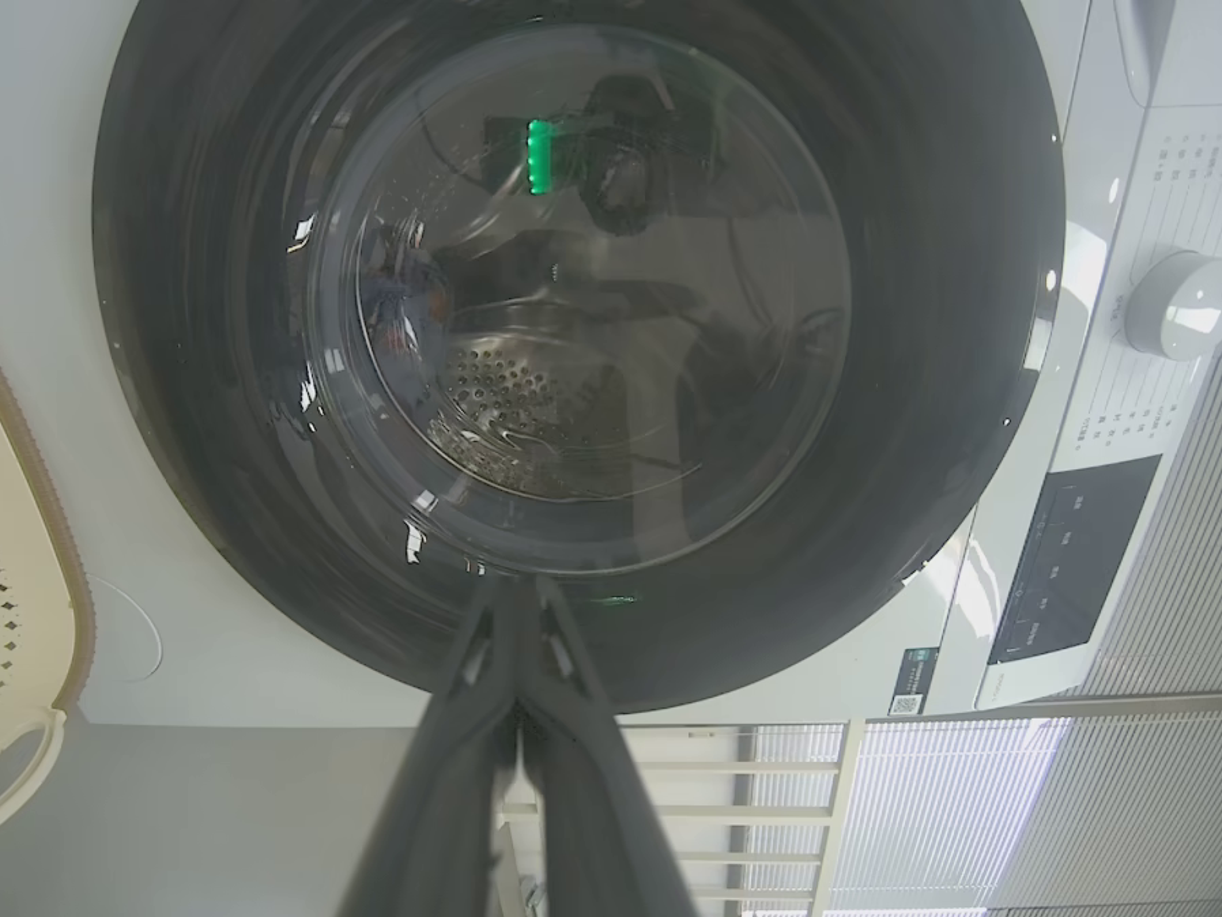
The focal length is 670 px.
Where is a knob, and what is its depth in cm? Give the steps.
Position in the image: (1185, 301)
Opposite edges: (1169, 359), (1199, 254)
Size in the image = √((1199 - 1169)² + (359 - 254)²) = 109 px
Real size ≈ 5.3 cm
Distance = focal length · real size / size in the image = 670 · 5.3 / 109 = 32.6 cm
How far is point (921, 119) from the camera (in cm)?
27.8
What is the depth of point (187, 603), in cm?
47.1
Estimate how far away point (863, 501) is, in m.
0.360
